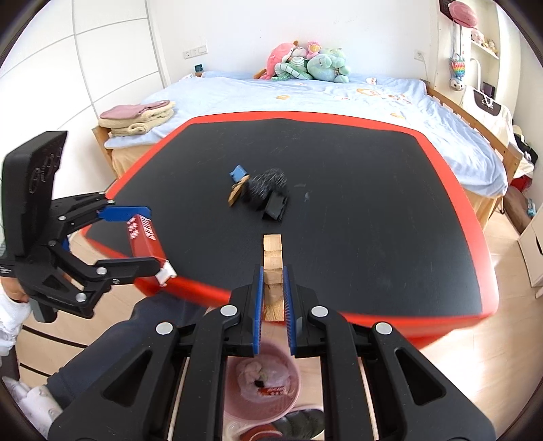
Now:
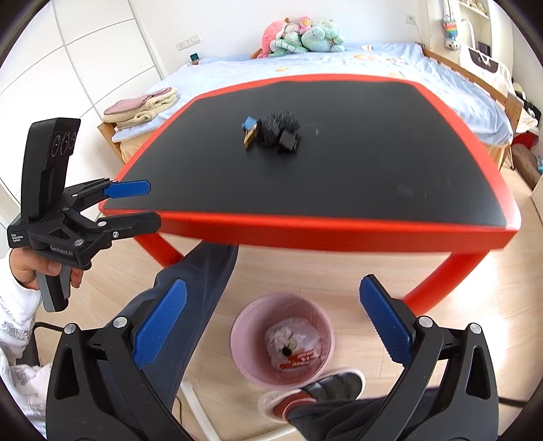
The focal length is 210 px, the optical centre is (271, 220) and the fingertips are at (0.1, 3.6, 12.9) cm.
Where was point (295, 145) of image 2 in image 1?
[281, 212]
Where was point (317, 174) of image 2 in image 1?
[299, 253]
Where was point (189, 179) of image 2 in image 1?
[171, 232]
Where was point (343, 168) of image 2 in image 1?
[327, 249]
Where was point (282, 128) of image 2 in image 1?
[270, 190]
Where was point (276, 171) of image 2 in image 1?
[258, 242]
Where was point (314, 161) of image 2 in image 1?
[298, 237]
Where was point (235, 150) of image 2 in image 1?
[219, 204]
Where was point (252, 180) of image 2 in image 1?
[233, 250]
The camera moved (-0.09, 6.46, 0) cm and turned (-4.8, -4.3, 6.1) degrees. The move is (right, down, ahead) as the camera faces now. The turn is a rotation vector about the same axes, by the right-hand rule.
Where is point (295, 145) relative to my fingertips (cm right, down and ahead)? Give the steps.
Match in image 1: (281, 212)
Lens distortion: too large to triangulate
Depth ≈ 26.2 cm
Right of the camera ≈ 3.1 cm
Down from the camera ≈ -9.9 cm
Offset = (right, down, depth) - fingertips = (3.1, -9.9, 26.2) - (0.1, 3.6, 12.9) = (3.0, -13.5, 13.3) cm
Between the fingers? no
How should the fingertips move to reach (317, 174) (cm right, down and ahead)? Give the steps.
Match in image 1: (299, 253)
Lens distortion: small
Corrected for the turn = (299, 253) rotated by (4.8, 4.3, -6.1) degrees = (317, 232)
Disparity in y = 232 - 174 = 58 px
Pixels from centre = 232 - 220 = 12 px
Depth = (focal length * move down - pixels from centre * move ahead) / disparity = (210 * 6.46 - 12 * 0) / 58 = (1356.6 - 0) / 58 = 1356.6 / 58 = 23.4 cm
Right of the camera ≈ 5.4 cm
Down from the camera ≈ -5.3 cm
Offset = (right, down, depth) - fingertips = (5.4, -5.3, 23.4) - (0.1, 3.6, 12.9) = (5.3, -8.9, 10.5) cm
Between the fingers? no
